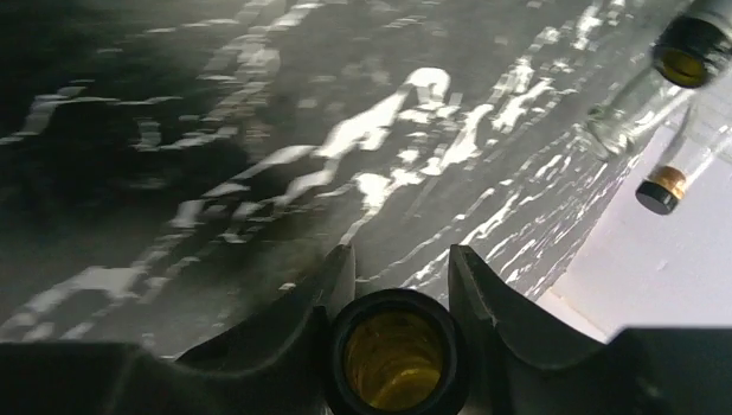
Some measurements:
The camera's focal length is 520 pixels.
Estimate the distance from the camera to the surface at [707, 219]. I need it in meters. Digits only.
0.607

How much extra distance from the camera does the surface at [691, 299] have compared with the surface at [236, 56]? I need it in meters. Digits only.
0.559

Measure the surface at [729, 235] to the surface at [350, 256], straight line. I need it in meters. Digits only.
0.646

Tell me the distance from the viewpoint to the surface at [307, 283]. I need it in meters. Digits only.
0.110

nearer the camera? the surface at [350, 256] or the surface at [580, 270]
surface at [350, 256]

